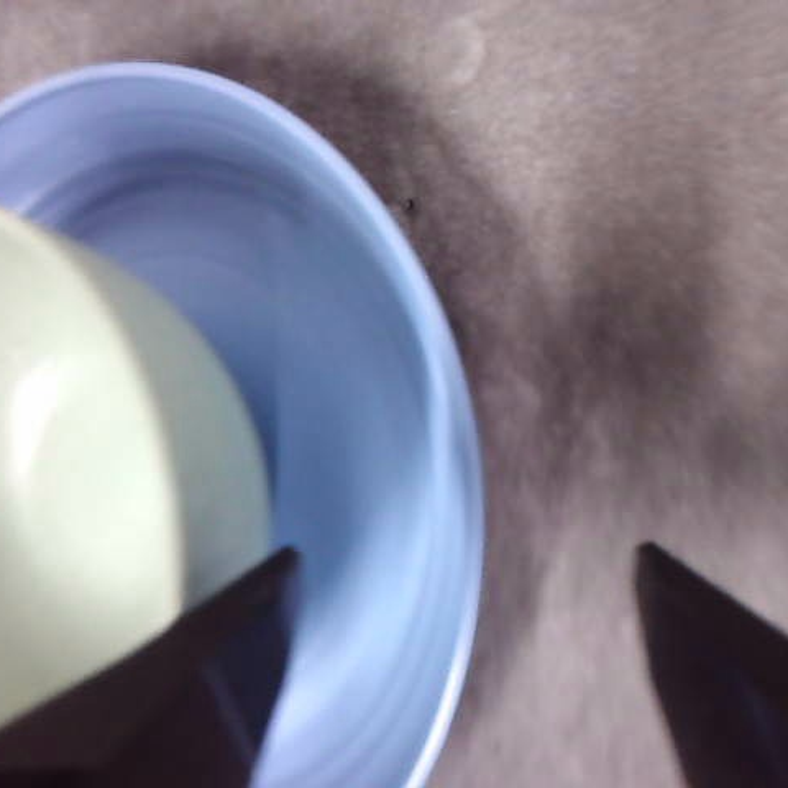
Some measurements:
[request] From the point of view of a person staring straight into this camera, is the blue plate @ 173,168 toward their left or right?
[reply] right
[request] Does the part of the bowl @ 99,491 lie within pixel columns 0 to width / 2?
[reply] yes
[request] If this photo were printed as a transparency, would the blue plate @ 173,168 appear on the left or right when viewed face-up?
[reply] left
